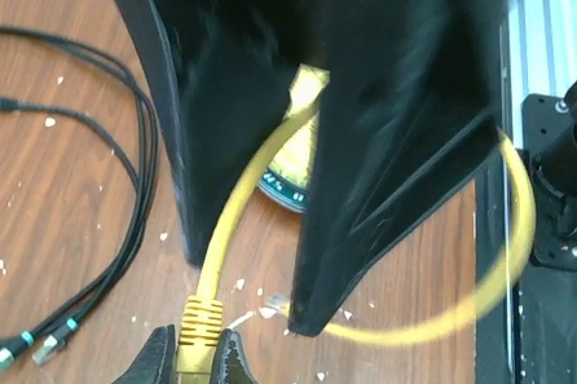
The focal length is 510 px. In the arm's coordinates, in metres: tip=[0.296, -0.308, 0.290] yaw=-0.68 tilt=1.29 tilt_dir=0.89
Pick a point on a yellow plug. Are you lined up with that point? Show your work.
Yellow plug: pixel (193, 376)
Spot straight below the gripper: (197, 340)
Error right in the image: about -0.001 m
Error up in the image: about -0.012 m
Image right, in the arm's axes = (cos(yaw), sin(yaw)) = (cos(-0.68), sin(-0.68)) = (0.778, -0.629)
Image up, in the arm's axes = (-sin(yaw), cos(yaw)) = (0.629, 0.778)
Move = error right * image right + error up * image up = -0.001 * (0.778, -0.629) + (-0.012) * (0.629, 0.778) = (-0.008, -0.009) m
Goal = tip + move = (0.296, -0.308) + (-0.008, -0.009) = (0.288, -0.317) m
Length of the move = sqrt((-0.008)^2 + (-0.009)^2) = 0.012 m
Lined up (within 0.02 m)? 0.012 < 0.02, so yes
